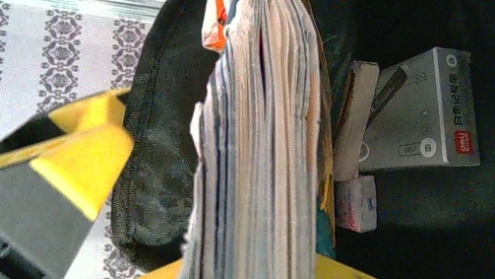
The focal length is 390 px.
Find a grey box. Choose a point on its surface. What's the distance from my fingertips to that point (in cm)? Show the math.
Where the fingertips would meet: pixel (254, 264), depth ≈ 9.3 cm
Grey box: pixel (425, 127), depth ≈ 26.1 cm
Forward = object depth − fingertip depth = 26.1 − 9.3 = 16.8 cm
Right of the fingertips ≈ 11.7 cm
Down from the fingertips ≈ -2.9 cm
Straight-line distance = √(forward² + right² + down²) = √(16.8² + 11.7² + (-2.9)²) = 20.7 cm
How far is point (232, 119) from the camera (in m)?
0.066
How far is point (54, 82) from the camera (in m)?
0.776
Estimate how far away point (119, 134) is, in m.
0.174
